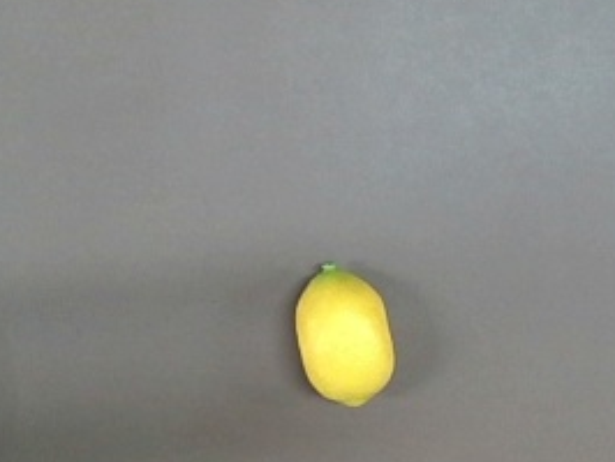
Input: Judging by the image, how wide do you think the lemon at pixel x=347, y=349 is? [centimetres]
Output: Around 5.7 centimetres
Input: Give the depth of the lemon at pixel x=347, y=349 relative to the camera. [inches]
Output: Around 21.7 inches
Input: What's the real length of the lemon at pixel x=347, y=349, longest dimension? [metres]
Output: Around 0.093 metres
